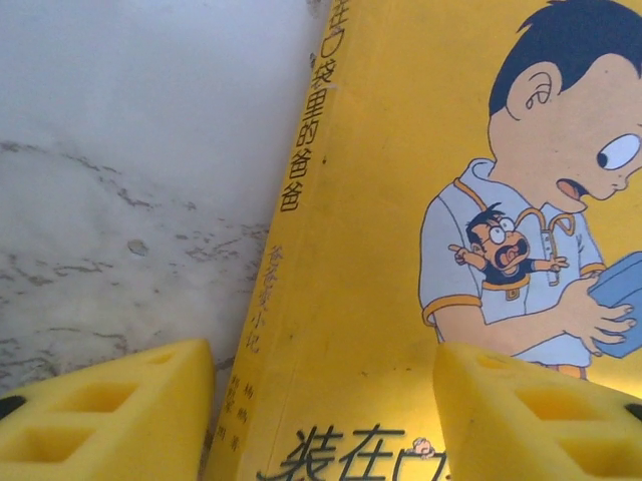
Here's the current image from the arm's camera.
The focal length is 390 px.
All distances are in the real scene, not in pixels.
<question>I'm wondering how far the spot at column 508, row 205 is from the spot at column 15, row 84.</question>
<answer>10.8 cm</answer>
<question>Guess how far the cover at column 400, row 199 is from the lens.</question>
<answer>9.1 cm</answer>
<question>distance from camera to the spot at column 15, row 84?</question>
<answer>6.9 cm</answer>
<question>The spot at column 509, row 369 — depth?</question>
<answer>7.5 cm</answer>
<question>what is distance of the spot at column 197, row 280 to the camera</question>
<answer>9.0 cm</answer>
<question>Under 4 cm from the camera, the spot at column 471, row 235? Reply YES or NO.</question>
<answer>NO</answer>
